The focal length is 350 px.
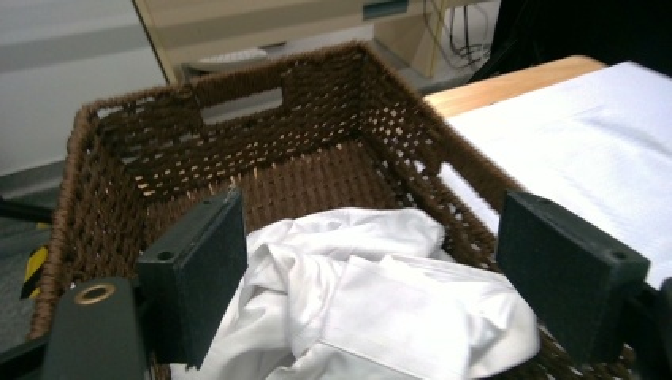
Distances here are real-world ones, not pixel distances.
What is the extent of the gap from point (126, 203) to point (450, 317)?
0.276 m

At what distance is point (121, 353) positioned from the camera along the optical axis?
0.049 meters

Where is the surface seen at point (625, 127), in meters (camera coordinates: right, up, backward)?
(0.359, 0.078, -0.424)

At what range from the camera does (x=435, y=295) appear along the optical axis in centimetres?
19.9

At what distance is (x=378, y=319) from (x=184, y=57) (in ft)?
4.125

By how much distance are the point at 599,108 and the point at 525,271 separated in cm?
49.5

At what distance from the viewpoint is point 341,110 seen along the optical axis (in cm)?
38.3

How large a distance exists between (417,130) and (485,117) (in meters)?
0.205

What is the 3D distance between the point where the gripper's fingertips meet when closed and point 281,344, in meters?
0.114

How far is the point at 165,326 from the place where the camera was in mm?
65

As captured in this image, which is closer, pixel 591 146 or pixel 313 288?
pixel 313 288

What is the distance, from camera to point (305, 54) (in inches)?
12.82

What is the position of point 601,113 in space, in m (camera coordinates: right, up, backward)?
(0.347, 0.101, -0.446)

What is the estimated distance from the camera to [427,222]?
0.916 feet

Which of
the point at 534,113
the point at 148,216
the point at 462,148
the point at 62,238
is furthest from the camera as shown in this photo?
the point at 534,113

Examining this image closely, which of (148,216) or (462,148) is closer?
(462,148)

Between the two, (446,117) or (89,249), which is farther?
(446,117)

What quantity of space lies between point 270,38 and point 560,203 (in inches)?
46.28

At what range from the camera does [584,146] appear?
402mm

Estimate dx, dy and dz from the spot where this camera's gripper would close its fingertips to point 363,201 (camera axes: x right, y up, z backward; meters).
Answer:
(0.018, -0.004, -0.236)

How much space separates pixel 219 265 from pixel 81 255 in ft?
0.581

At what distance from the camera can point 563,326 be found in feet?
0.242

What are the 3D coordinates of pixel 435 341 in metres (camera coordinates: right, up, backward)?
(0.053, -0.081, -0.183)

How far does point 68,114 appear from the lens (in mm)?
1113

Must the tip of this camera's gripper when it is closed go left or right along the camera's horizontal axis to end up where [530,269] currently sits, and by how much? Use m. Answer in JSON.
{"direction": "right", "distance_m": 0.038}

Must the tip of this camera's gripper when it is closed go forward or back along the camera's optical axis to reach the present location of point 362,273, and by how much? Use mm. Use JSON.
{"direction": "forward", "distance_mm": 83}

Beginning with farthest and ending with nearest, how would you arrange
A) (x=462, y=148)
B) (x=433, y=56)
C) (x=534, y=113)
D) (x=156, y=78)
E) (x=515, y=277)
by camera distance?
(x=433, y=56), (x=156, y=78), (x=534, y=113), (x=462, y=148), (x=515, y=277)
